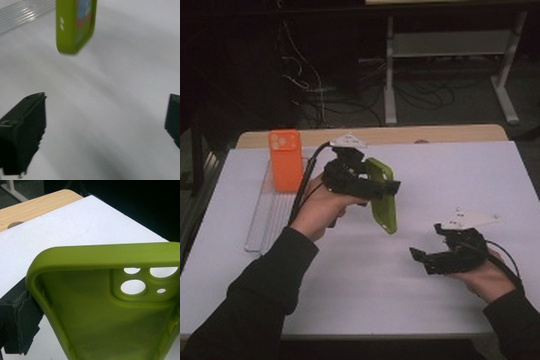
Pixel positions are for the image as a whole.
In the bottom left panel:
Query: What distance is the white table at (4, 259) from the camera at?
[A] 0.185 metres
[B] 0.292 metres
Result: B
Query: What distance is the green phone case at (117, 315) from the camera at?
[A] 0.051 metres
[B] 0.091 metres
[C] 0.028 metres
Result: B
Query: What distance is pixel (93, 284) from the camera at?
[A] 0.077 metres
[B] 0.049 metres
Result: A
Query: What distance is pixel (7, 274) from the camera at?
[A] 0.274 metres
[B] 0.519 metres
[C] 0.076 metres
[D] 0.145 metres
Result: A
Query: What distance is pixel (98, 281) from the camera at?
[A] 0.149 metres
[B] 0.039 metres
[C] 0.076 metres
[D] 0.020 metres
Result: C
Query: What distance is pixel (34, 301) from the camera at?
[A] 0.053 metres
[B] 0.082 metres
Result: B
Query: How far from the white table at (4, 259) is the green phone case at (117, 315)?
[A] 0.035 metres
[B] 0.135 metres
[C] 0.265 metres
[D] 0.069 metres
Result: C
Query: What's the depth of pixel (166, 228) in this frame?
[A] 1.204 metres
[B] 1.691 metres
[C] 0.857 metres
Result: C
